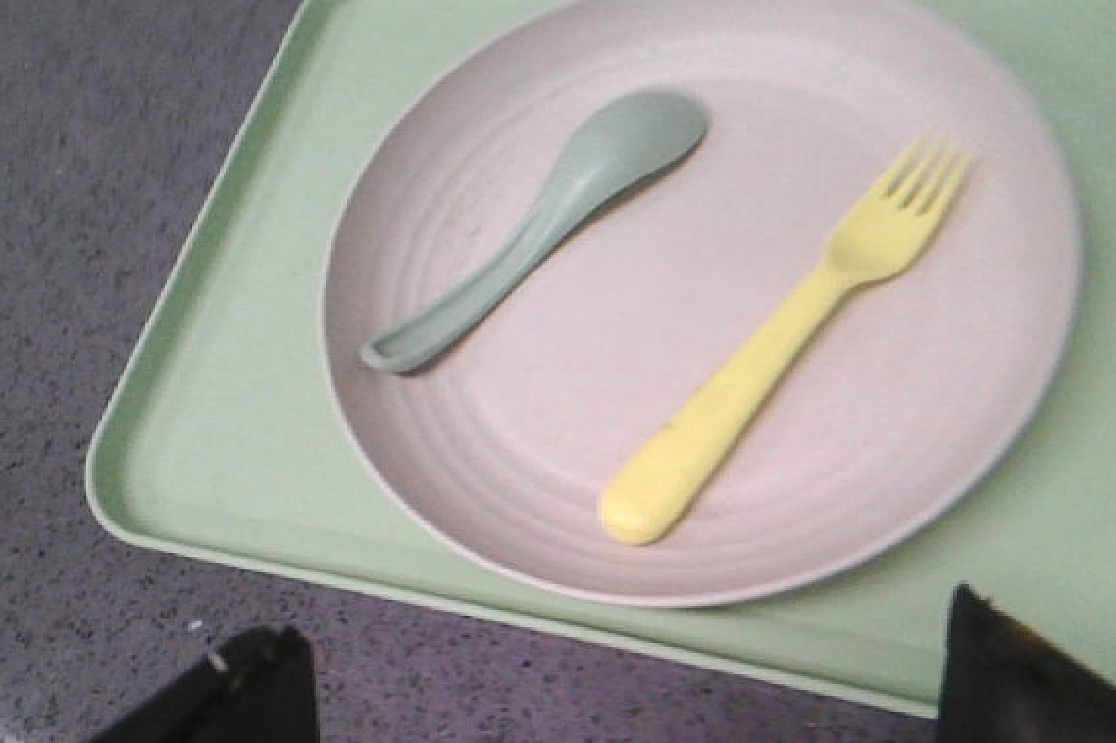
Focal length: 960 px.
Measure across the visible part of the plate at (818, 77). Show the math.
Physical span ≈ 21.9 cm
Opposite edges: (324, 292), (1075, 292)
Span in the image = 1075 − 324 = 751 px
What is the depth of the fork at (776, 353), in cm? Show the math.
Physical span ≈ 16.2 cm
Opposite edges: (614, 536), (959, 148)
Span in the image = √((959 − 614)² + (536 − 148)²) = 519 px
Depth = focal length × physical span / span in the image = 960 × 16.2 / 519 = 30.0 cm
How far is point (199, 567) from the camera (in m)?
0.309
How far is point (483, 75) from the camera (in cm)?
33.5
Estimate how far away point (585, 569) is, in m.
0.261
